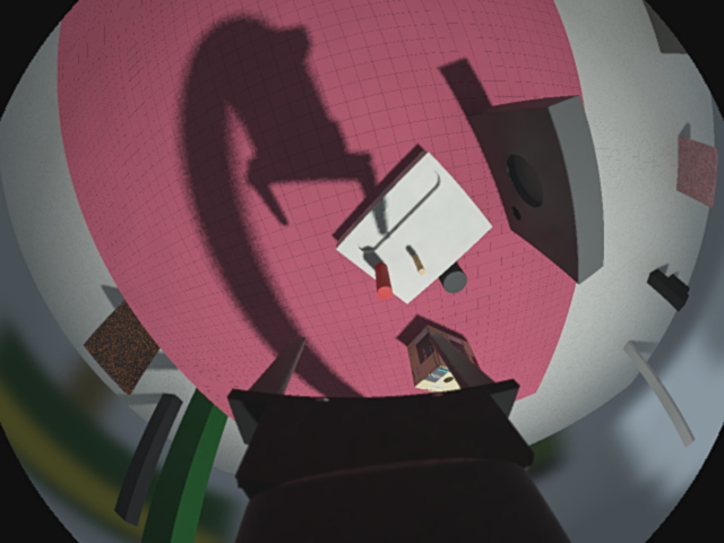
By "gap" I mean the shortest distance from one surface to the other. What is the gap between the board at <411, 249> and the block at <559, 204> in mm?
24
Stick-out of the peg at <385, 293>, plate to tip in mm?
38
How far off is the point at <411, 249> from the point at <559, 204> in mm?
123
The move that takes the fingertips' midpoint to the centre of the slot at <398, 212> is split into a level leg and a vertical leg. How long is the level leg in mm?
56
